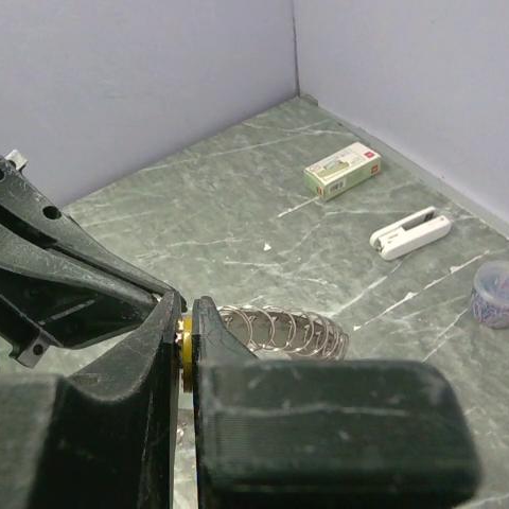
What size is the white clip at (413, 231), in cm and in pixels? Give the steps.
Real size ≈ 10.2 cm
Edge pixels: (376, 249), (445, 217)
Size in pixels = √((445 − 376)² + (249 − 217)²) = 76 px
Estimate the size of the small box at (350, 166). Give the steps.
Real size ≈ 11.9 cm
Edge pixels: (310, 187), (377, 153)
Size in pixels = √((377 − 310)² + (187 − 153)²) = 75 px
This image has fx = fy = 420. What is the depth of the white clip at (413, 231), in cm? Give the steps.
Distance from the camera = focal length × real size ÷ size in pixels = 420 × 10.2 ÷ 76 = 56.4 cm
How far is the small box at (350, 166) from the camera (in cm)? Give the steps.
Distance from the camera = focal length × real size ÷ size in pixels = 420 × 11.9 ÷ 75 = 66.6 cm
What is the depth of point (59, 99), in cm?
70.3
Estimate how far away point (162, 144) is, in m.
0.847
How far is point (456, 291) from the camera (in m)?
0.521
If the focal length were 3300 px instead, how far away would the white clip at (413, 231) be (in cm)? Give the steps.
Distance from the camera = focal length × real size ÷ size in pixels = 3300 × 10.2 ÷ 76 = 442.9 cm
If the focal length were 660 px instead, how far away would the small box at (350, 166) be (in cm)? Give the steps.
Distance from the camera = focal length × real size ÷ size in pixels = 660 × 11.9 ÷ 75 = 104.7 cm
